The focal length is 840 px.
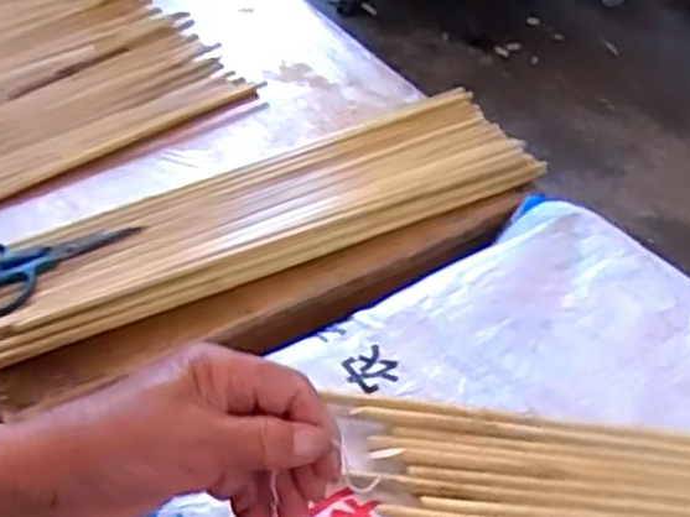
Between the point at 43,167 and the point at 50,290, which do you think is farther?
the point at 43,167

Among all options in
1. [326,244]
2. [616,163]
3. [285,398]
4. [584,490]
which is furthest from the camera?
[616,163]

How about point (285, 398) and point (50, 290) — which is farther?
point (50, 290)

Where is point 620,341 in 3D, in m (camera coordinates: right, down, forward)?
(0.205, 0.062, 0.627)

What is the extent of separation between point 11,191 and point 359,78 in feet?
1.30

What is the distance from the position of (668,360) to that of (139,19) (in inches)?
28.57

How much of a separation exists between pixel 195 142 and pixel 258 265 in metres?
0.23

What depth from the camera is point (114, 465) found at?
315 millimetres

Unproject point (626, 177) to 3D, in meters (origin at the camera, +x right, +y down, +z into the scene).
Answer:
(0.396, -0.114, 1.184)

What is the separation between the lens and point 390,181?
81.2 centimetres

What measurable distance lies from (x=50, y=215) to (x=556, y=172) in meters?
0.71

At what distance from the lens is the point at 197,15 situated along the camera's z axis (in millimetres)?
1040

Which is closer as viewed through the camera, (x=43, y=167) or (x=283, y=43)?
(x=43, y=167)

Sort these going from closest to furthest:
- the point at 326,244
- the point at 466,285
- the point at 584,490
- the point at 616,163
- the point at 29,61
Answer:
the point at 584,490, the point at 466,285, the point at 326,244, the point at 29,61, the point at 616,163

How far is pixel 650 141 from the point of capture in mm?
1267

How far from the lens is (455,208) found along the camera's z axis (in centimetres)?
80.7

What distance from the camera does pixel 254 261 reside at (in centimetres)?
72.4

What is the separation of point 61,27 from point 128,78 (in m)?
0.15

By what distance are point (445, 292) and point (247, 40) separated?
50.9 centimetres

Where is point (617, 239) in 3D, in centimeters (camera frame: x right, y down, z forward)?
(23.0, -1.6, 71.0)

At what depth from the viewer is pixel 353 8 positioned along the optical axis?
4.903 feet

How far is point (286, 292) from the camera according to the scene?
73.9 cm

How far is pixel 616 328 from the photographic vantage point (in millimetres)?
636
